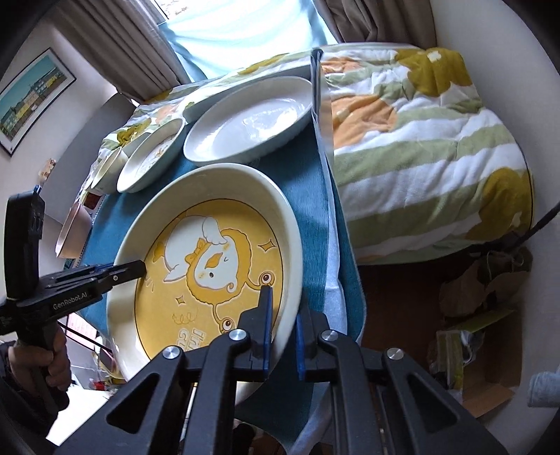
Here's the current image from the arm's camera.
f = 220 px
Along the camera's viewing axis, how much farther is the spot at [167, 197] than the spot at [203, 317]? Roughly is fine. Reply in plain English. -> The camera's distance to the spot at [167, 197] is greater than its distance to the spot at [203, 317] by 43 millimetres.
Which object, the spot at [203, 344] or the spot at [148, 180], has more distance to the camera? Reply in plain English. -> Between the spot at [203, 344] and the spot at [148, 180], the one lying at greater depth is the spot at [148, 180].
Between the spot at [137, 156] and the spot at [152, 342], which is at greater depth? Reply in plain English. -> When the spot at [137, 156] and the spot at [152, 342] are compared by camera distance, the farther is the spot at [137, 156].
